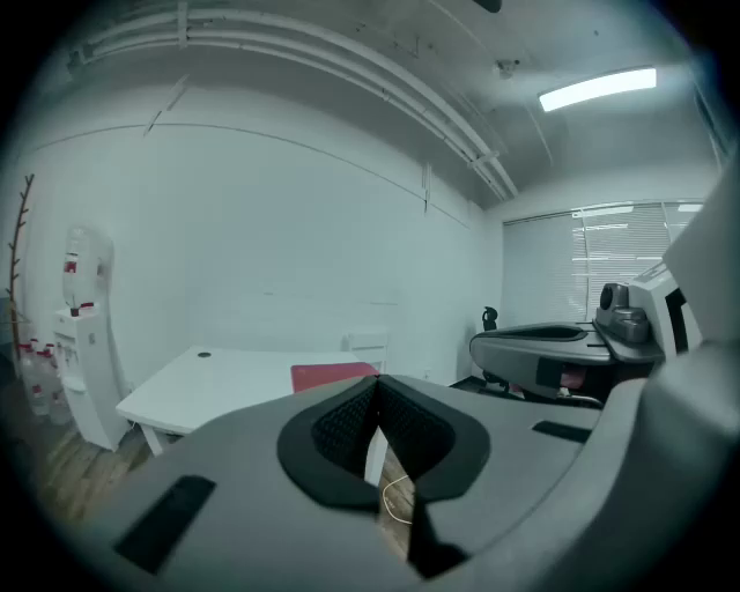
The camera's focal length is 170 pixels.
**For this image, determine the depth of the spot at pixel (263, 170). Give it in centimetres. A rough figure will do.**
83

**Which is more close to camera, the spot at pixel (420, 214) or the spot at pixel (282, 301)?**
spot at pixel (282, 301)

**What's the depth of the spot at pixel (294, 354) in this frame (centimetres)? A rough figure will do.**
79

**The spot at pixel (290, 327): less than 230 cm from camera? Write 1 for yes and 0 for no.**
1

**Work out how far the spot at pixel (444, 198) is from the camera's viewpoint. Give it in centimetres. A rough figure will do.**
167

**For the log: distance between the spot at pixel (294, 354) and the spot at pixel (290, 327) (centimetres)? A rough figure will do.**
27

